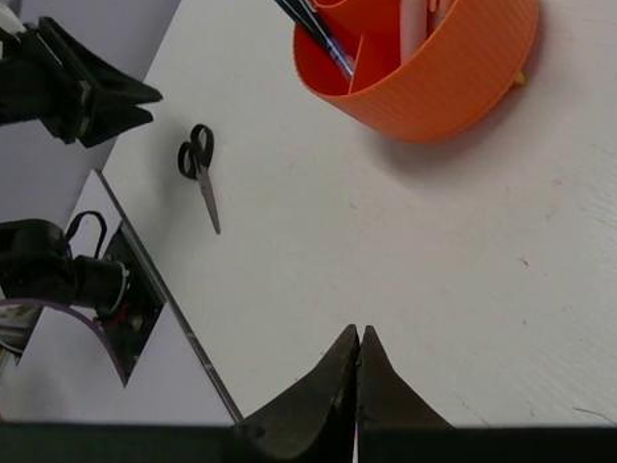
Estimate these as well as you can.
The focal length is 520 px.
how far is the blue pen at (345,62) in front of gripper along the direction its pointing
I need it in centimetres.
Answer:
Approximately 24.5 cm
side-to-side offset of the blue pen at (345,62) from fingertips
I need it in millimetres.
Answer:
Left: 20 mm
